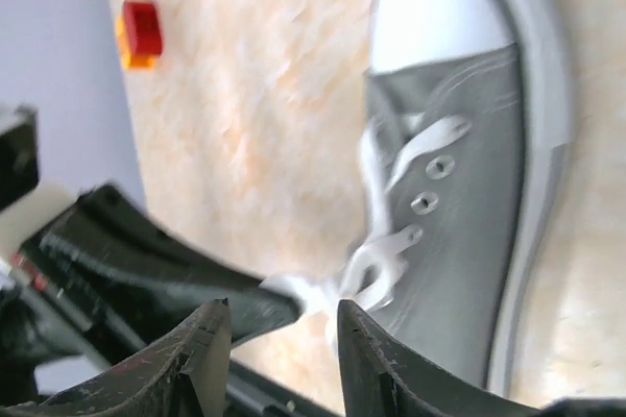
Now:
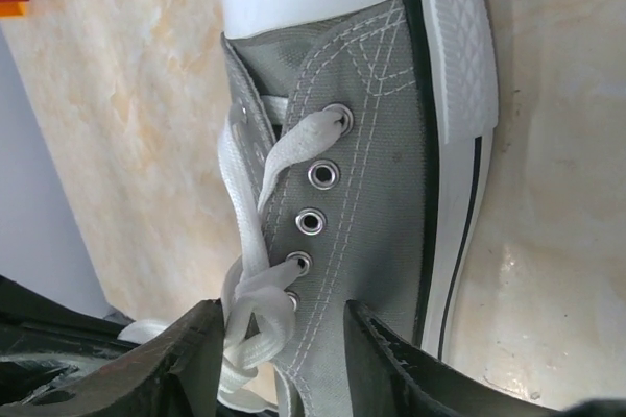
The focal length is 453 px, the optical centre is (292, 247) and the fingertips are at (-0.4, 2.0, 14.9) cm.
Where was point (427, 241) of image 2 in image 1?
[514, 225]
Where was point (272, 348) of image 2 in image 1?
[384, 299]
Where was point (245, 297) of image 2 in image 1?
[365, 255]
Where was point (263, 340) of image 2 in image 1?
[376, 291]
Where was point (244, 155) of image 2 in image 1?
[380, 153]
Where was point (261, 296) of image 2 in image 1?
[378, 256]
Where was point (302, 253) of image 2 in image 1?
[416, 226]
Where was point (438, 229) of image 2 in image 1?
[523, 213]
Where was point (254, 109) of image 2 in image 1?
[389, 122]
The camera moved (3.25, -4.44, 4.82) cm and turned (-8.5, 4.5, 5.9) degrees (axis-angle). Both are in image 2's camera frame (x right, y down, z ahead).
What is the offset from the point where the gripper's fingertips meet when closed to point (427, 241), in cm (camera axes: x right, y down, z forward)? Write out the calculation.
Match in image 1: (514, 225)
Lens distortion: small
Corrected for the turn = (514, 225) rotated by (8.5, -4.5, -5.9) degrees = (469, 138)
Disparity in y = 138 − 241 = -103 px
Pixels from centre = 138 − 247 = -109 px
Depth = (focal length × move down − pixels from centre × move ahead) / disparity = (453 × (-4.44) − (-109) × 4.82) / (-103) = (-2011.32 − (-525.38)) / (-103) = -1485.94 / (-103) = 14.4 cm
Right of the camera = (x − centre x) × depth / focal length = (427 − 292) × 14.4 / 453 = 4.3 cm
Down from the camera = (y − centre y) × depth / focal length = (241 − 247) × 14.4 / 453 = -0.2 cm
Offset = (right, down, depth) − fingertips = (4.3, -0.2, 14.4) − (-0.4, 2.0, 14.9) = (4.7, -2.2, -0.5) cm
Between the fingers? no
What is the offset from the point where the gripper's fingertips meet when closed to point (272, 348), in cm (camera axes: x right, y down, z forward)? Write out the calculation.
Match in image 1: (384, 299)
Lens distortion: small
Corrected for the turn = (384, 299) rotated by (8.5, -4.5, -5.9) degrees = (348, 224)
Disparity in y = 224 − 348 = -124 px
Pixels from centre = 224 − 247 = -23 px
Depth = (focal length × move down − pixels from centre × move ahead) / disparity = (453 × (-4.44) − (-23) × 4.82) / (-124) = (-2011.32 − (-110.86)) / (-124) = -1900.46 / (-124) = 15.3 cm
Right of the camera = (x − centre x) × depth / focal length = (272 − 292) × 15.3 / 453 = -0.7 cm
Down from the camera = (y − centre y) × depth / focal length = (348 − 247) × 15.3 / 453 = 3.4 cm
Offset = (right, down, depth) − fingertips = (-0.7, 3.4, 15.3) − (-0.4, 2.0, 14.9) = (-0.3, 1.4, 0.4) cm
Between the fingers? maybe
